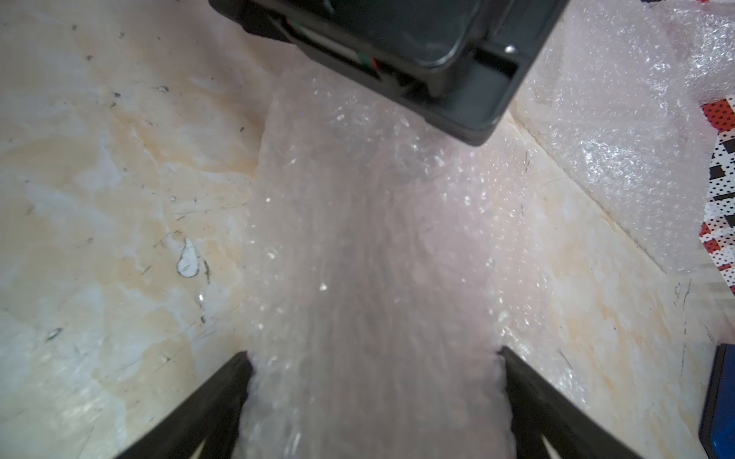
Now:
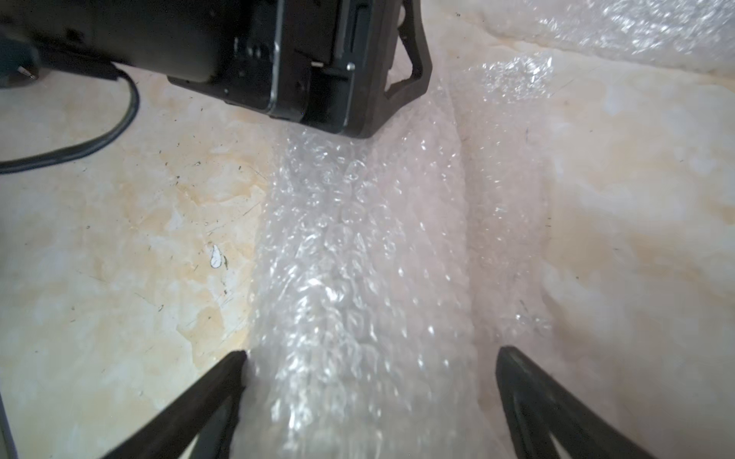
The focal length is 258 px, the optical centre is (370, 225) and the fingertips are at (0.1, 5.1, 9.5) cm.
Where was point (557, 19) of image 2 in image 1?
[558, 131]
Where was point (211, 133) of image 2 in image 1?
[193, 50]
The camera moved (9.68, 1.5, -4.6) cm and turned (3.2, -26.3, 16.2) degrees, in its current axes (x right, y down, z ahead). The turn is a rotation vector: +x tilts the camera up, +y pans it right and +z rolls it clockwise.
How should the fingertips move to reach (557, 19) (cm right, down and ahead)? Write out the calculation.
Match in image 1: (558, 131)
Lens distortion: small
Corrected for the turn = (558, 131) rotated by (-3.2, 26.3, -16.2) degrees = (773, -8)
Shift in x = 773 − 557 = 216 px
Pixels from centre = 773 − 370 = 403 px
Depth = (focal length × move right − pixels from centre × move ahead) ÷ shift = (258 × 9.68 − 403 × (-4.6)) ÷ 216 = (2497.44 − (-1853.8)) ÷ 216 = 4351.24 ÷ 216 = 20.1 cm
Right of the camera ≈ 14.7 cm
Down from the camera ≈ -15.1 cm
From the fingertips = (right, down, depth) − fingertips = (14.7, -15.1, 20.1) − (0.1, 5.1, 9.5) = (14.6, -20.2, 10.6) cm
Is that point where the fingertips would close? no
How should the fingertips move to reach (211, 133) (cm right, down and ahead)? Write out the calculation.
Match in image 1: (193, 50)
Lens distortion: small
Corrected for the turn = (193, 50) rotated by (-3.2, 26.3, -16.2) degrees = (305, 130)
Shift in x = 305 − 211 = 94 px
Pixels from centre = 305 − 370 = -65 px
Depth = (focal length × move right − pixels from centre × move ahead) ÷ shift = (258 × 9.68 − (-65) × (-4.6)) ÷ 94 = (2497.44 − 299) ÷ 94 = 2198.44 ÷ 94 = 23.4 cm
Right of the camera ≈ -14.5 cm
Down from the camera ≈ -7.8 cm
From the fingertips = (right, down, depth) − fingertips = (-14.5, -7.8, 23.4) − (0.1, 5.1, 9.5) = (-14.6, -12.9, 13.9) cm
Is that point where the fingertips would close? no
